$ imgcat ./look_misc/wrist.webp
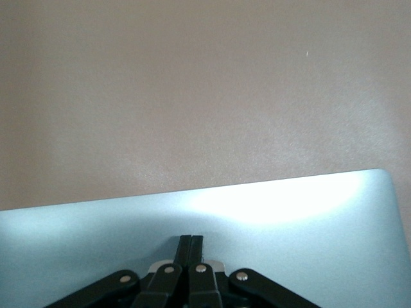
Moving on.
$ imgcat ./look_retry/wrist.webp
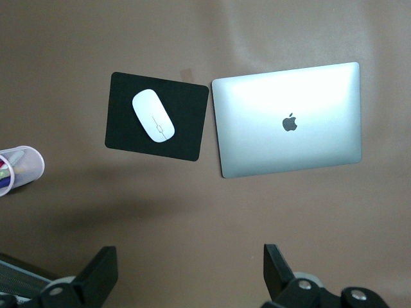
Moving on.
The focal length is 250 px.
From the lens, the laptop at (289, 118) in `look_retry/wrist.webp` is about 21 in away.
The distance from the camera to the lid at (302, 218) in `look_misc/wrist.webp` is 7 in.
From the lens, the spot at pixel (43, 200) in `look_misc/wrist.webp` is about 7 in away.
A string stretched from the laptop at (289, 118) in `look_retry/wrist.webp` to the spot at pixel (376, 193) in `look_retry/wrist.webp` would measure 10 in.
